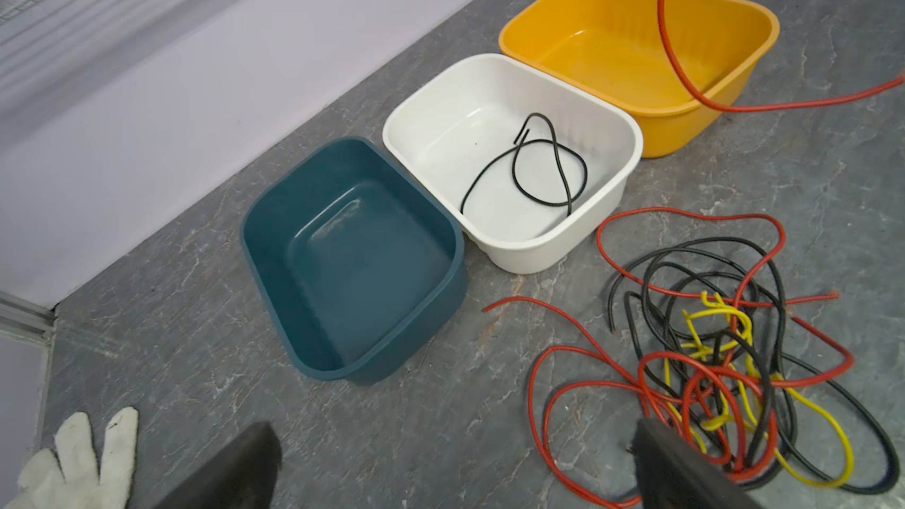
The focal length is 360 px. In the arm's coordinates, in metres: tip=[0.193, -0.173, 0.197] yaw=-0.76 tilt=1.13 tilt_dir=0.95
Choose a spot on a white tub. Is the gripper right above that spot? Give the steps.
White tub: pixel (510, 257)
Where the gripper would land: (523, 495)
Gap right in the image ~ 0.014 m, ignoring height (the point only appears left of the landing spot because of the viewpoint)
Gap up in the image ~ 0.146 m
Image right, in the arm's axes = (cos(yaw), sin(yaw)) = (cos(-0.76), sin(-0.76)) = (0.725, -0.689)
Image up, in the arm's axes = (-sin(yaw), cos(yaw)) = (0.689, 0.725)
Move = gap right * image right + gap up * image up = 0.014 * (0.725, -0.689) + 0.146 * (0.689, 0.725) = (0.111, 0.096) m
Target = tip + move = (0.193, -0.173) + (0.111, 0.096) = (0.304, -0.077) m
Distance to move = sqrt(0.111**2 + 0.096**2) = 0.147 m
Lined up (within 0.02 m)? 0.147 >= 0.02, so no
